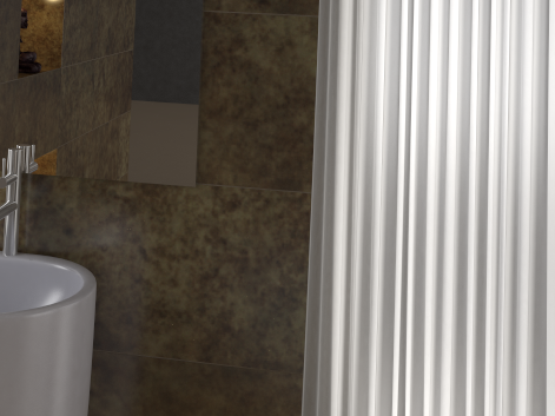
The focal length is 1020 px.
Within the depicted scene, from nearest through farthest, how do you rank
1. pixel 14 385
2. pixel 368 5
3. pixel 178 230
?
1. pixel 14 385
2. pixel 368 5
3. pixel 178 230

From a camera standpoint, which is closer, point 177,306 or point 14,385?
point 14,385

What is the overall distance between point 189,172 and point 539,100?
709 mm

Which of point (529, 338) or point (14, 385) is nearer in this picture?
point (14, 385)

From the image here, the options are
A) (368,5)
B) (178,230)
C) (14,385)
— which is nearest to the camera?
(14,385)

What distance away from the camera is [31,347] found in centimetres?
188

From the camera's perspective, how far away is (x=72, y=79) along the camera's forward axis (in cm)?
216

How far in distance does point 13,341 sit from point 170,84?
23.5 inches

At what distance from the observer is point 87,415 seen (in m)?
2.30

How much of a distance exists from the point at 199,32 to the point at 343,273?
0.55 m

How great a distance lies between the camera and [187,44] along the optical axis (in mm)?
2117

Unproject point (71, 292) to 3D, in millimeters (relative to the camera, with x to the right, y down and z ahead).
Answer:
(-414, 167, 2147)

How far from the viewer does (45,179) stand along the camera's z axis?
7.26ft

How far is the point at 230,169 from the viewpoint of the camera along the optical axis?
217cm

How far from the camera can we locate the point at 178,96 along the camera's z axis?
2.14 metres

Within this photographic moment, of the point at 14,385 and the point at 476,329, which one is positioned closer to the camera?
the point at 14,385

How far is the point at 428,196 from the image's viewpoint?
214 cm

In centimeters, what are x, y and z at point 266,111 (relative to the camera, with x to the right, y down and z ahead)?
(-2, -19, 214)

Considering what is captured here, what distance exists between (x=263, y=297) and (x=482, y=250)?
1.46 ft

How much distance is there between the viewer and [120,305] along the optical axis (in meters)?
2.25

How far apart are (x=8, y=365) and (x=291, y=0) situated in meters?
0.87

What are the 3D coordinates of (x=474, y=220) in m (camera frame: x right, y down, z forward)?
(0.38, 0.02, 2.14)

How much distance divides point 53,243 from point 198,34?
542mm
